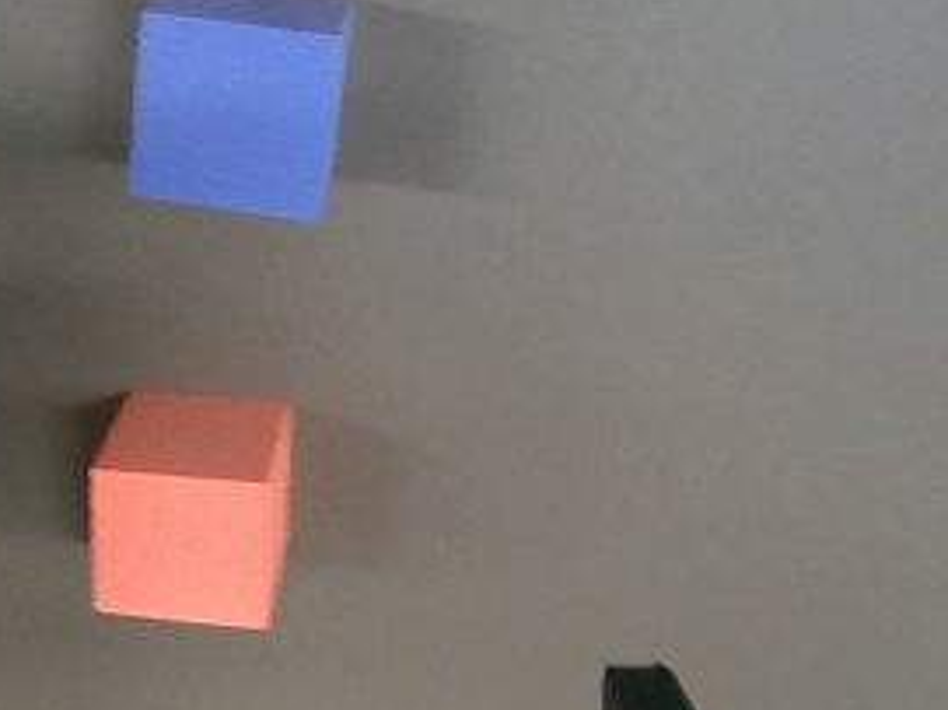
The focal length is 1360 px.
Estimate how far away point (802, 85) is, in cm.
44.9
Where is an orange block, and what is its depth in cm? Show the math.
Pixel: (190, 473)
Edges: (184, 621), (196, 397)
Apparent span = √((196 - 184)² + (621 - 397)²) = 224 px
Real span ≈ 8.1 cm
Depth = focal length × real span / apparent span = 1360 × 8.1 / 224 = 49.2 cm
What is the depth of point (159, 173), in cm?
42.8
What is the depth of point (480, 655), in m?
0.546
